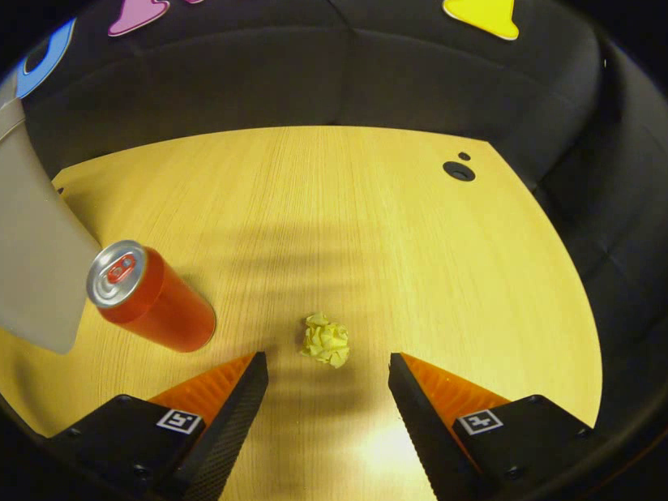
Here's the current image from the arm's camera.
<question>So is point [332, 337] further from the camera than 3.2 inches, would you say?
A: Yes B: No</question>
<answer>A</answer>
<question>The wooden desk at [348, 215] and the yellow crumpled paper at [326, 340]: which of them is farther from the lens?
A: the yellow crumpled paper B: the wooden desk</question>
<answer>B</answer>
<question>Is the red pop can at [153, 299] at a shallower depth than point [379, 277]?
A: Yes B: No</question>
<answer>A</answer>
